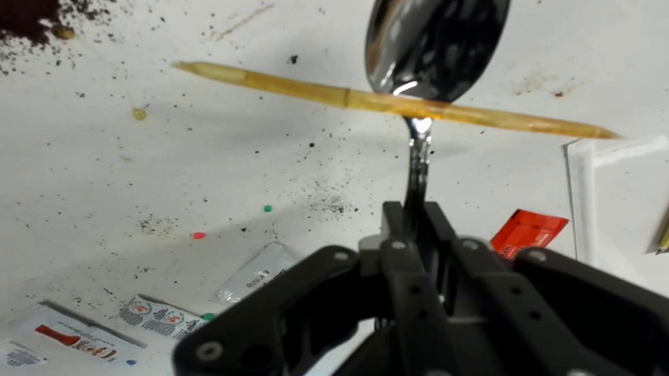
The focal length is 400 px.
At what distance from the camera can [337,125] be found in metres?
0.214

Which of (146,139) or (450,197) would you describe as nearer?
(146,139)

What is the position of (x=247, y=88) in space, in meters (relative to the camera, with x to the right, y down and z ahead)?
(-0.042, -0.048, 0.195)

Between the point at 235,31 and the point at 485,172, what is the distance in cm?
16.4

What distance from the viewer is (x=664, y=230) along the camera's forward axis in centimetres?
30.9

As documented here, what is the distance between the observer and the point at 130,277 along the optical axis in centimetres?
27.4

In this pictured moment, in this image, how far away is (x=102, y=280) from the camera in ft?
0.893

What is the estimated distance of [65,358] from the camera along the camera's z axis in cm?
32.8

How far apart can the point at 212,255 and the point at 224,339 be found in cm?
19.1

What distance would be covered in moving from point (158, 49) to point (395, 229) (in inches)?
5.11

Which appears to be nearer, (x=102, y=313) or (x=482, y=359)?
(x=482, y=359)

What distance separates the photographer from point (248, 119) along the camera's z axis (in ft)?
0.676

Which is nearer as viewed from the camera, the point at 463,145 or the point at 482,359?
the point at 482,359

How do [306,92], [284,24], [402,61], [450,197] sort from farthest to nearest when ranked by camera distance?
[450,197], [306,92], [284,24], [402,61]

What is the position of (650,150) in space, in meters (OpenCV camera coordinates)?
(0.197, -0.023, 0.252)

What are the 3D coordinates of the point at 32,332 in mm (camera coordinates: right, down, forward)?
(-222, 106, 297)

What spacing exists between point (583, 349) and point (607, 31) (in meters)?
0.182

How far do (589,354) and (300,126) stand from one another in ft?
0.541

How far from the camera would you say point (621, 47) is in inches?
7.98

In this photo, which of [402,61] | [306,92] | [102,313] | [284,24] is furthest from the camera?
[102,313]

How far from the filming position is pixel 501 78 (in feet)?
0.679

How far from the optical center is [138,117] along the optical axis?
0.199m

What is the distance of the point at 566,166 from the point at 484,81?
0.305 ft
